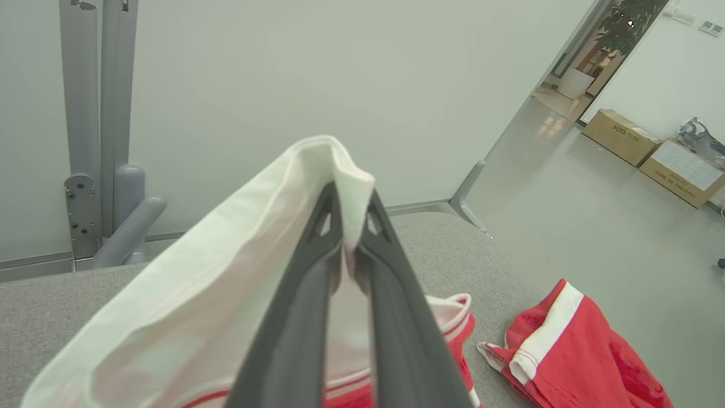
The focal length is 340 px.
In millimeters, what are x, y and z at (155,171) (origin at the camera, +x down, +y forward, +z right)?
(-49, 497, -318)

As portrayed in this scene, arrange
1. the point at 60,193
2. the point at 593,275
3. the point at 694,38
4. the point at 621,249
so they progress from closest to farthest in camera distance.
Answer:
the point at 60,193 < the point at 593,275 < the point at 621,249 < the point at 694,38

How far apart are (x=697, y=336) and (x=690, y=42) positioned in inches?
99.92

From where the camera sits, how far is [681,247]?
1962 millimetres

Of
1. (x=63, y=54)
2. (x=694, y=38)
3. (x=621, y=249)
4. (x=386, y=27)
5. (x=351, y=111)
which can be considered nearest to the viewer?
(x=63, y=54)

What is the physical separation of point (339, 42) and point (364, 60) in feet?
0.213

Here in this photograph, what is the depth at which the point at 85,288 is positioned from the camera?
0.660 feet

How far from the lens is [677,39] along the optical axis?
2665 mm

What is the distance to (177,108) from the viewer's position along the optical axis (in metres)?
0.448

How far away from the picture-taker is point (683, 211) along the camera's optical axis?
249.6 cm

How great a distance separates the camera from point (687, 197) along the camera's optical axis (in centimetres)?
270.0

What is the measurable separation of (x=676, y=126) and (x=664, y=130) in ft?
0.251

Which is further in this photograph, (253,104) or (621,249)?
(621,249)

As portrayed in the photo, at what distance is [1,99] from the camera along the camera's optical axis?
31.3 centimetres

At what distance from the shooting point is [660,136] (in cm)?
284.0

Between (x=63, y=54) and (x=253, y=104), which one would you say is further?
(x=253, y=104)

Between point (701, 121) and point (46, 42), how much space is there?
12.415ft

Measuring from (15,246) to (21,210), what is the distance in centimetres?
7.2

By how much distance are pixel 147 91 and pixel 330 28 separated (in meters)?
0.271

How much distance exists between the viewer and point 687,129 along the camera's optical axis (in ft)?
8.921

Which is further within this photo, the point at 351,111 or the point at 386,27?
the point at 351,111

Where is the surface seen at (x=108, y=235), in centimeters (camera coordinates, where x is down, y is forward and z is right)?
(5.2, 50.5, -39.7)

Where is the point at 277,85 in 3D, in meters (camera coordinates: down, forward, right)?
(-0.185, 0.510, -0.132)
